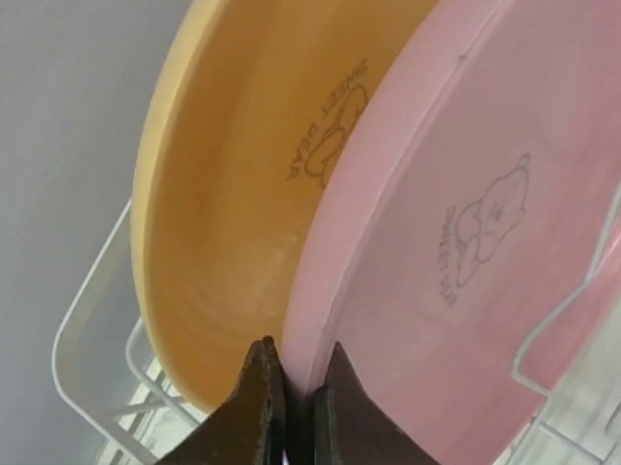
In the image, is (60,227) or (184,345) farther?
(60,227)

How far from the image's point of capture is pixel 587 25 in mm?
145

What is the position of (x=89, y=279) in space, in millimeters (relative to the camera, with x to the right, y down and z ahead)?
(-116, 25, 333)

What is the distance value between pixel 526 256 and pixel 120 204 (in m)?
0.22

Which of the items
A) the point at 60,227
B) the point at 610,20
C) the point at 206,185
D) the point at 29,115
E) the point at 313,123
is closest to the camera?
the point at 610,20

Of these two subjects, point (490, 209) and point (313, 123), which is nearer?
point (490, 209)

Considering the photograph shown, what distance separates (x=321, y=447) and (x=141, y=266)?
0.297ft

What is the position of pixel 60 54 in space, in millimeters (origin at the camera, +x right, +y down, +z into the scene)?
(-103, -73, 267)

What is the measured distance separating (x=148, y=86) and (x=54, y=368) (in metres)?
0.16

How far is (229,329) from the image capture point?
0.654 ft

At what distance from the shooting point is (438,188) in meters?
0.14

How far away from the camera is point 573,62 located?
0.15 metres

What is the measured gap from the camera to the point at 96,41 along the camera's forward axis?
278 mm

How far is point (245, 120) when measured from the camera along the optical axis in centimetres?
17.6

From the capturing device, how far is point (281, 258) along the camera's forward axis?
0.695 ft

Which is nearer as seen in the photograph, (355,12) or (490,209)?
(490,209)

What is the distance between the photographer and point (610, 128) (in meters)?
0.18

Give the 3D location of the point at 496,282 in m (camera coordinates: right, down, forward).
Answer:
(0.053, 0.014, 0.179)

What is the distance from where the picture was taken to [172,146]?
0.15m

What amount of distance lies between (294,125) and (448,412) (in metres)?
0.10

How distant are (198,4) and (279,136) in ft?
0.18

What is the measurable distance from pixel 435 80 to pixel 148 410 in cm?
31.0

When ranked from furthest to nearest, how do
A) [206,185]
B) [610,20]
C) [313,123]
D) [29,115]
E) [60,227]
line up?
[60,227] → [29,115] → [313,123] → [206,185] → [610,20]
